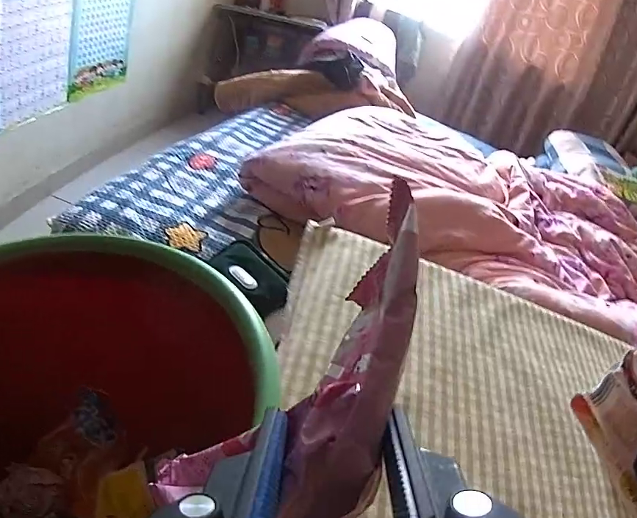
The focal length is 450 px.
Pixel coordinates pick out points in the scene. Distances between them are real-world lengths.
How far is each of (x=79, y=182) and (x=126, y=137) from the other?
41.7 centimetres

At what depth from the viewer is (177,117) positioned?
249.4 cm

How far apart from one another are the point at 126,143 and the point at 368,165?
1.572 m

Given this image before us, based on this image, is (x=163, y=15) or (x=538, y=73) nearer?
(x=163, y=15)

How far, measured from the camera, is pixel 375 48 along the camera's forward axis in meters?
2.162

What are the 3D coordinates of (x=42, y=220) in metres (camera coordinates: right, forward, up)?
(-1.082, 1.544, 0.177)

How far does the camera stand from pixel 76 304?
0.280 metres

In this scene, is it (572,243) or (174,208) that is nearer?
(174,208)

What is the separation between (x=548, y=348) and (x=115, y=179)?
38.63 inches

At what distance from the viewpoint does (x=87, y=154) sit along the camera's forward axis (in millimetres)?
1846

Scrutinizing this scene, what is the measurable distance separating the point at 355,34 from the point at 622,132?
168.7cm

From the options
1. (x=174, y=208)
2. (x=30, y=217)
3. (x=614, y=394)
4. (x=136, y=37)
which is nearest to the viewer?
(x=614, y=394)

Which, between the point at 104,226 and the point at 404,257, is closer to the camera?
the point at 404,257

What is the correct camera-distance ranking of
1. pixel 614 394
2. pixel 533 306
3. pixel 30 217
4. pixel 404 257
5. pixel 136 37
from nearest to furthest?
pixel 404 257 → pixel 614 394 → pixel 533 306 → pixel 30 217 → pixel 136 37

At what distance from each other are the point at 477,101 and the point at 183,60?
1723 millimetres

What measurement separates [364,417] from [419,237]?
871 millimetres

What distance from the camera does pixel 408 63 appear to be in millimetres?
2513

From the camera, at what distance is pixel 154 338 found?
291 millimetres

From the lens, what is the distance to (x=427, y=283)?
40.7 centimetres

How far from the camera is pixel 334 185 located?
0.983 metres

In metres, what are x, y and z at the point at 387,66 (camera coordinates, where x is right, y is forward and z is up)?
(0.338, 2.134, 0.980)

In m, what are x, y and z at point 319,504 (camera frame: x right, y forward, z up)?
(0.000, 0.093, -0.056)

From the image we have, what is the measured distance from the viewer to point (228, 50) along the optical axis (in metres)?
2.582
